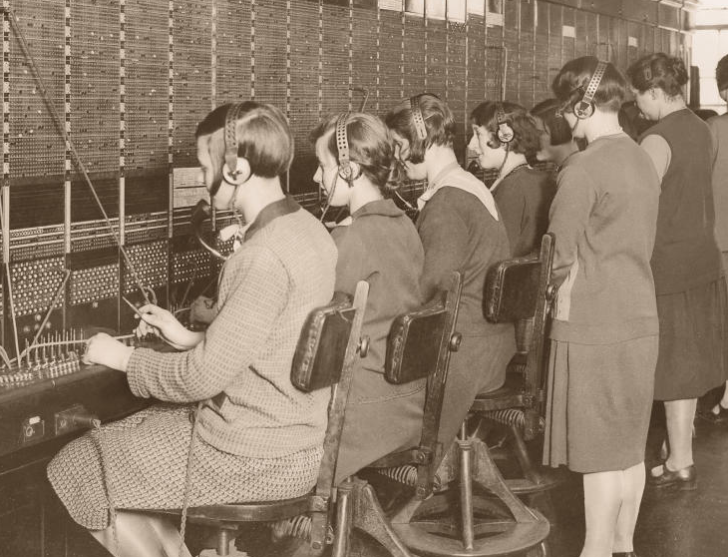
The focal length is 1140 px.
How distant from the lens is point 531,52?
6.16 m

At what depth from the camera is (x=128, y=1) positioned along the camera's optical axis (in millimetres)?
3159

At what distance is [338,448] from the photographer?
2436mm

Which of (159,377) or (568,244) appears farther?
(568,244)

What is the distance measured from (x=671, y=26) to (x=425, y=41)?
4.41 metres

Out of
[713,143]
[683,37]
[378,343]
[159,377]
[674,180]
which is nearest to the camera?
[159,377]

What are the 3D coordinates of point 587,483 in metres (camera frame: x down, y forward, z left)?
(0.58, 3.26, -0.64)

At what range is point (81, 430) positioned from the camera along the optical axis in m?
2.70

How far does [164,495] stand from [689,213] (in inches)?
93.9

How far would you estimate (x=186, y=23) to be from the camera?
11.2 ft

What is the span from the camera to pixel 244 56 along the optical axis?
371 cm

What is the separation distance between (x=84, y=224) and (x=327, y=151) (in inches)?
27.9

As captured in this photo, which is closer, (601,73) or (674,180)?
(601,73)

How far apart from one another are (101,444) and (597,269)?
58.2 inches

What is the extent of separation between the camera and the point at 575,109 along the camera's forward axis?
10.5 feet

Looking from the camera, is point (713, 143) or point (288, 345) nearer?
point (288, 345)

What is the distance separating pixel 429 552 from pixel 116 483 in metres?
1.04

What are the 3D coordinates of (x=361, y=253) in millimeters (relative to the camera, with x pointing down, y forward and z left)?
(-61, 2748, 6)

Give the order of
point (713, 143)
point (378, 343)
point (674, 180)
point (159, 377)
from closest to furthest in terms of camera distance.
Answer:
point (159, 377) → point (378, 343) → point (674, 180) → point (713, 143)

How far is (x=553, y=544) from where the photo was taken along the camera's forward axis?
3.74 m

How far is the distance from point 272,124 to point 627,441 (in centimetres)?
147

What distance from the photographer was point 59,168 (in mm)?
2969

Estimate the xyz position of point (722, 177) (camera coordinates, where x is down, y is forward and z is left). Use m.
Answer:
(-0.45, 5.05, -1.58)
